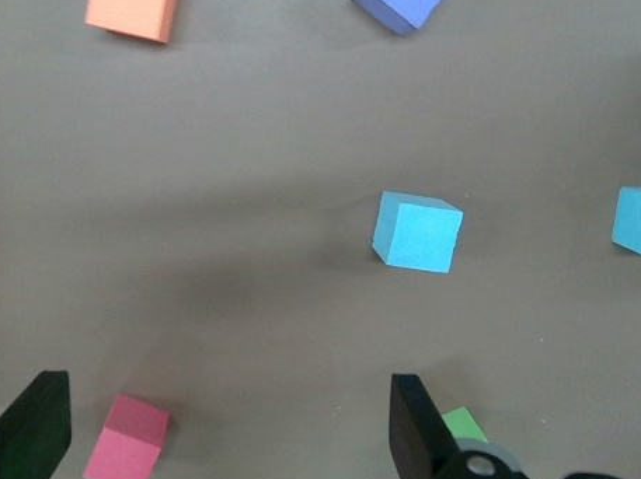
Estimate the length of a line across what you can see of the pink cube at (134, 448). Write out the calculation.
Physical size ~ 5.6 cm
Edge pixels: (101, 434), (155, 457)
Size in pixels = sqrt((155 - 101)**2 + (457 - 434)**2) = 59 px
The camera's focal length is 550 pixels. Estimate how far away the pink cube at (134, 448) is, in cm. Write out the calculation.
Depth = focal length * physical size / size in pixels = 550 * 5.6 / 59 = 52.2 cm
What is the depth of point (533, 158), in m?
0.55
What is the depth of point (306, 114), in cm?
52.6
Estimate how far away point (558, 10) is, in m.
0.52
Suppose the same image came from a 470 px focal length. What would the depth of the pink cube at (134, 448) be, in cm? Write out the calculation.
Depth = focal length * physical size / size in pixels = 470 * 5.6 / 59 = 44.6 cm
